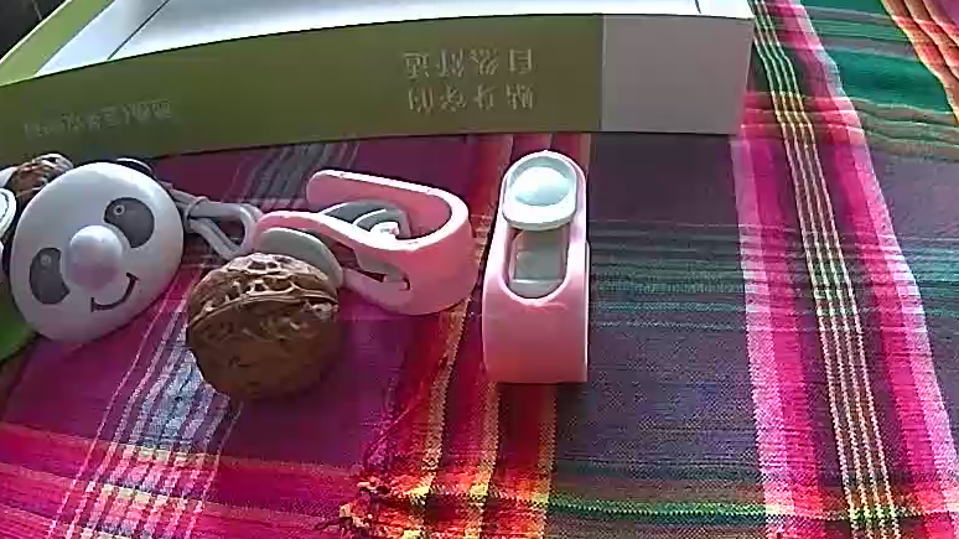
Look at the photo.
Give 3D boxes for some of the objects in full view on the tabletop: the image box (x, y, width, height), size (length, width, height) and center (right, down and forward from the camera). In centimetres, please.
pink plastic device: [482, 151, 107, 232], [4.4, 1.8, 2.2], [1.2, 0.2, 14.7] cm

